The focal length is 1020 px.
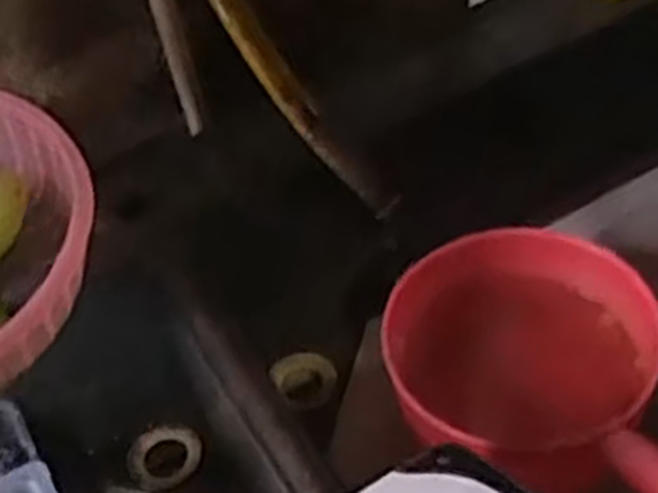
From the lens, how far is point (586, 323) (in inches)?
32.68

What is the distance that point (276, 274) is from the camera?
833 millimetres

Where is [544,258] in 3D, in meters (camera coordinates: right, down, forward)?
(0.171, 0.011, 0.802)

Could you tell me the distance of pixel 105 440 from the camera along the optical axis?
84.1 centimetres

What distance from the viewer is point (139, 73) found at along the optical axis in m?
0.902

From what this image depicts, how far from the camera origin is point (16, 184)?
28.87 inches

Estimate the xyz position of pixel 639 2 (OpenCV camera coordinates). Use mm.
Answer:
(259, -201, 859)

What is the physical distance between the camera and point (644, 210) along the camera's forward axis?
0.927 meters

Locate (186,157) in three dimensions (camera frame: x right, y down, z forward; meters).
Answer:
(-0.120, -0.074, 0.884)

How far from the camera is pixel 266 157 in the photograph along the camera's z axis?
84.4 cm

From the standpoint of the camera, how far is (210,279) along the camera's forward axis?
2.729 ft

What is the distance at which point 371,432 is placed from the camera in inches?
35.02
